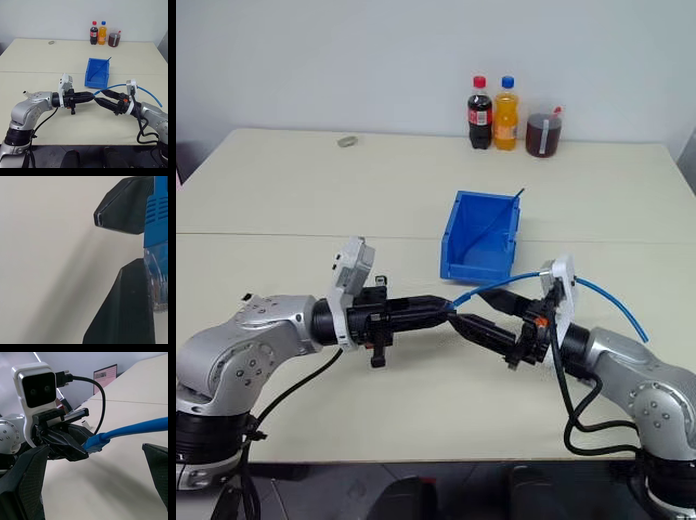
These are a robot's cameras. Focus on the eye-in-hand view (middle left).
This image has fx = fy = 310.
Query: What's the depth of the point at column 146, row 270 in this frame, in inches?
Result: The point at column 146, row 270 sits about 3.4 inches away.
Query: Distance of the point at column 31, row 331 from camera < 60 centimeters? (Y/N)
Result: Y
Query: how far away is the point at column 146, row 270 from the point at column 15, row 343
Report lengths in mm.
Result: Roughly 167 millimeters in a straight line.
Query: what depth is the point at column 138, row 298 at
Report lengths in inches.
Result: About 2.9 inches.
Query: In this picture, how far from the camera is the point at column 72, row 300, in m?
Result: It's 0.272 meters away.
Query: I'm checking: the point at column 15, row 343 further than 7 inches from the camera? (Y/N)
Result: Y
